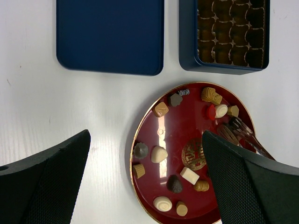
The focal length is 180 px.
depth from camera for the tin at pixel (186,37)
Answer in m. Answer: 0.35m or so.
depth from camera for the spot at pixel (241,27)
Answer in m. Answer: 0.37m or so.
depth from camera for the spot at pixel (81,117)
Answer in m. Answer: 0.31m or so.
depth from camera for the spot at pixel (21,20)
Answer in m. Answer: 0.28m or so.
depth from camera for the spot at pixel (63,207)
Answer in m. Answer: 0.10m or so.
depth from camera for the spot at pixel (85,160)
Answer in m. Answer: 0.14m or so.
